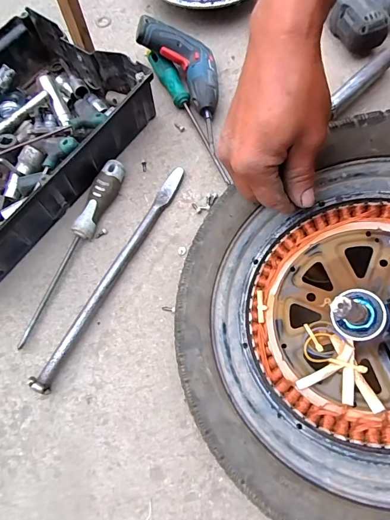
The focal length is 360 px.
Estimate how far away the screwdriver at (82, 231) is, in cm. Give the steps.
Edge pixels: (114, 160), (19, 350)
Real span parallel to the image plane ≈ 26.4 cm
Span in pixels = √((114 - 19)² + (350 - 160)²) = 212 px
Distance = focal length · real span / span in pixels = 360 · 26.4 / 212 = 44.8 cm
